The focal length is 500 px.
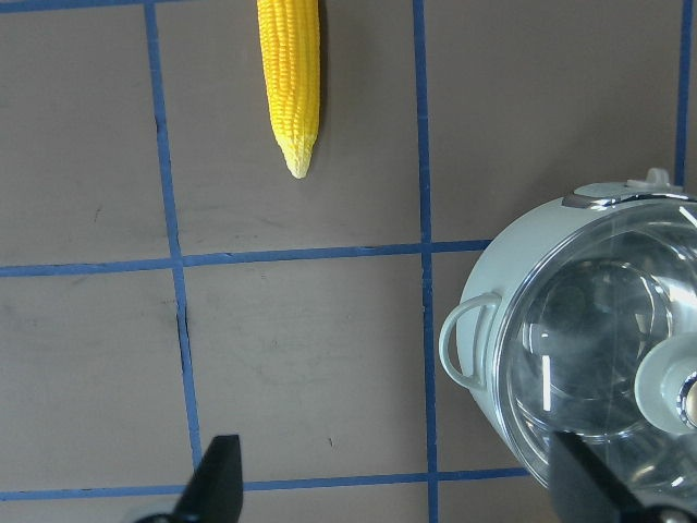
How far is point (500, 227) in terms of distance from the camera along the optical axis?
1.570 feet

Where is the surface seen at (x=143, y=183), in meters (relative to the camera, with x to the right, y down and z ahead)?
(-0.196, -0.072, 0.471)

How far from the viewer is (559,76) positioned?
45.8 cm

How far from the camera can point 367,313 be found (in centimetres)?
49.1

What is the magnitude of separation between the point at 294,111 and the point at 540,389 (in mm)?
325

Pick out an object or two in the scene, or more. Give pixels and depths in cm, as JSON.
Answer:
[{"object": "pot", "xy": [511, 262], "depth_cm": 38.4}, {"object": "corn", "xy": [291, 75], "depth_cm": 41.8}]

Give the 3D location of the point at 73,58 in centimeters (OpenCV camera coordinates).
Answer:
(-25.3, -18.3, 45.3)

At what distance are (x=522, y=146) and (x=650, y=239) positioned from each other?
136mm

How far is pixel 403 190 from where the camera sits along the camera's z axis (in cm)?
47.4

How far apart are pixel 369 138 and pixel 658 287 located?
0.287m

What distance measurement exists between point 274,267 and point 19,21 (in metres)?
0.317

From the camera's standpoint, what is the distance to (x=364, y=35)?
45.3cm

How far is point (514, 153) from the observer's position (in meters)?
0.469

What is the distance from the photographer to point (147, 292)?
0.487 meters

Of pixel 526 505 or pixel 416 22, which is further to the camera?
pixel 526 505

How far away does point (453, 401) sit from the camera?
0.504 metres

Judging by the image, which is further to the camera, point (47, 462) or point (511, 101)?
point (47, 462)

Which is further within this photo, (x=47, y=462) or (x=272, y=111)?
(x=47, y=462)
